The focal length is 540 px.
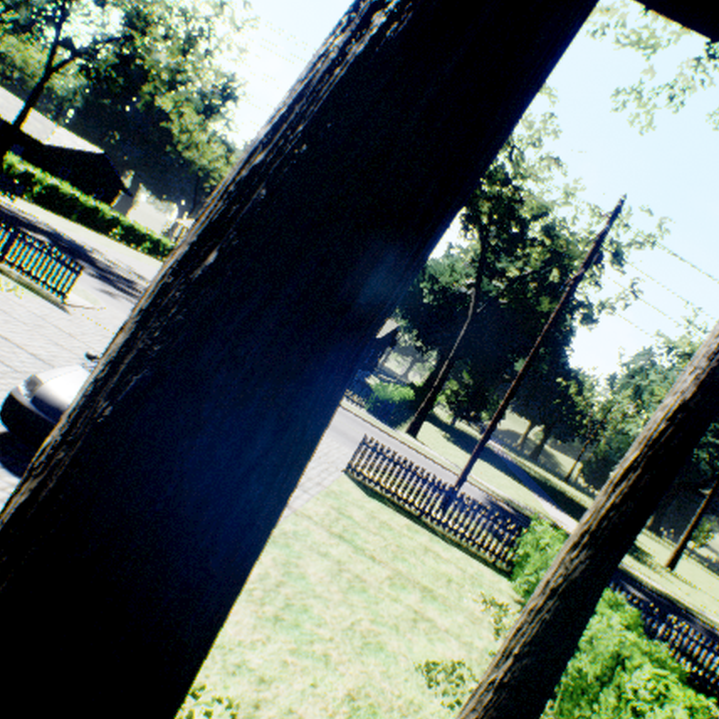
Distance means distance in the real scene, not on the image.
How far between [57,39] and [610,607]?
44.8m

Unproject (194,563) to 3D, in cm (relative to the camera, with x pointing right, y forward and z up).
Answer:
(-51, 175, -64)

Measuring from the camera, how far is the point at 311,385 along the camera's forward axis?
5.83ft

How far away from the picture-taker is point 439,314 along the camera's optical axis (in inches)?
2270

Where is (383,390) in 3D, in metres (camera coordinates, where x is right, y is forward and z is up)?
(1.57, 31.66, -1.85)

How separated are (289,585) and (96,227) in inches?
2074

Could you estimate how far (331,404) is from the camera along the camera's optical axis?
1.95 metres

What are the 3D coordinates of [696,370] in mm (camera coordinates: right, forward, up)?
(3696, 5481, -120)

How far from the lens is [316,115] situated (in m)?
1.72

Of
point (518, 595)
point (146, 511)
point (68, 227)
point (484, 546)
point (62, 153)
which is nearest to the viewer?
point (146, 511)

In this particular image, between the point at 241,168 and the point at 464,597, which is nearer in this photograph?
the point at 241,168

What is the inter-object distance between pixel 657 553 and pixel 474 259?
35.4 m

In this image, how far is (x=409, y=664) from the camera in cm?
755

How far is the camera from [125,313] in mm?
21432

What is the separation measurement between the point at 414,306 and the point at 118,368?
191 feet

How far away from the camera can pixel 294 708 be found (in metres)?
5.65

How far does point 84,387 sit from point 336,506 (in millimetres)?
11224

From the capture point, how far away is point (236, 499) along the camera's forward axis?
1761mm

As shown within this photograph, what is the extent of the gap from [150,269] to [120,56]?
14694mm

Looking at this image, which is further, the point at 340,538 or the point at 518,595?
the point at 518,595

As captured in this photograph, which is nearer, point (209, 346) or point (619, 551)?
point (209, 346)

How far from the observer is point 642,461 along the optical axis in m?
5.46

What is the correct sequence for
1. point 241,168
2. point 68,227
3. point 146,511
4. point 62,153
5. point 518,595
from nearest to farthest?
point 146,511 → point 241,168 → point 518,595 → point 68,227 → point 62,153
